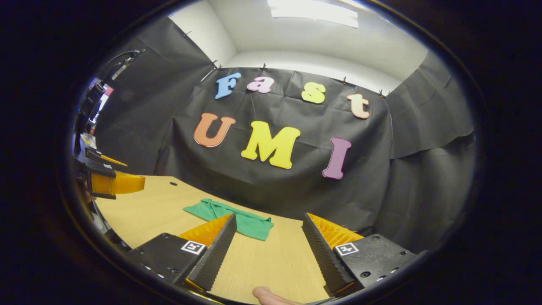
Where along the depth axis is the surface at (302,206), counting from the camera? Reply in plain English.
The distance between the lens and the surface at (302,206) is 32.8 inches.
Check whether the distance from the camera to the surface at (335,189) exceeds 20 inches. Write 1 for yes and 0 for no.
1
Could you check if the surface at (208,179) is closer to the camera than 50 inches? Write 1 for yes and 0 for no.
1
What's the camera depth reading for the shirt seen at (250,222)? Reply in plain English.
The range from the camera to the shirt seen at (250,222) is 22.5 inches.
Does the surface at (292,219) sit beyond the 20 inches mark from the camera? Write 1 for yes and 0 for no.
1
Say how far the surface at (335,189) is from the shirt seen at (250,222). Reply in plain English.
The distance from the surface at (335,189) to the shirt seen at (250,222) is 23.4 inches.
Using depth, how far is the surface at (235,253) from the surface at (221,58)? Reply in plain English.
Measured in 3D, the distance from the surface at (235,253) to the surface at (221,58) is 78.2 inches.
